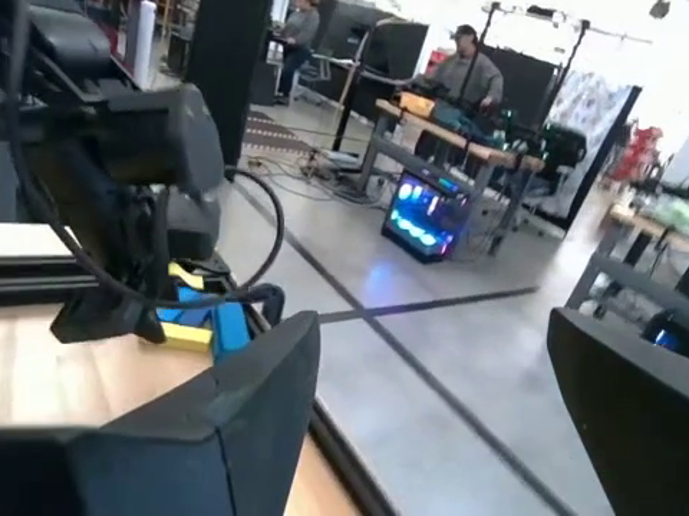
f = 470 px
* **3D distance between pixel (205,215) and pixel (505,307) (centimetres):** 275
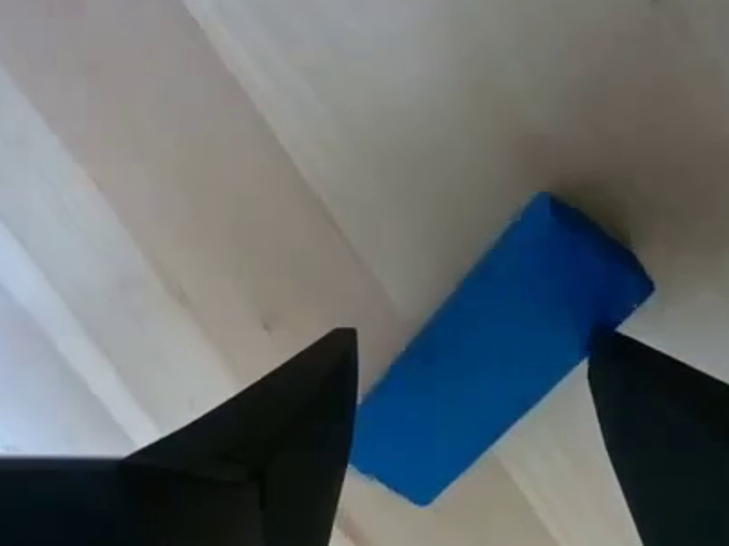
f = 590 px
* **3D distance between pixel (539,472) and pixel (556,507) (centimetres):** 1
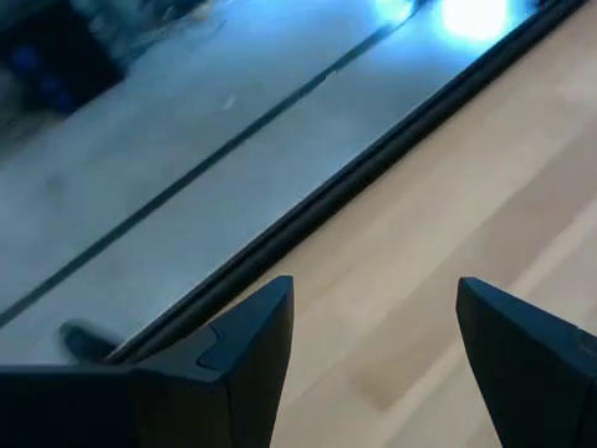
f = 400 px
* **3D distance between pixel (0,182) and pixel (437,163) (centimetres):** 250
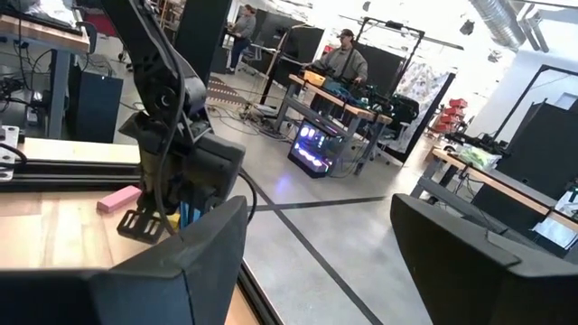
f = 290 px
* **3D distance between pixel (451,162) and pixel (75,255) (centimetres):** 262
